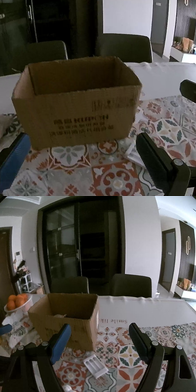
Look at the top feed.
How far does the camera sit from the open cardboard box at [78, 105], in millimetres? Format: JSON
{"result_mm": 226}

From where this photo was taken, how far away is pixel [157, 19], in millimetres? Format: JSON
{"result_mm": 2756}

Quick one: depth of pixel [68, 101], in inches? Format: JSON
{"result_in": 8.6}

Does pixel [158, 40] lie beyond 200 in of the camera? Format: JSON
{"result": false}

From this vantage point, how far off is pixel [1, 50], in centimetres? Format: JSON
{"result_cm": 126.5}

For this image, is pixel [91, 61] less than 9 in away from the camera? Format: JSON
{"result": false}

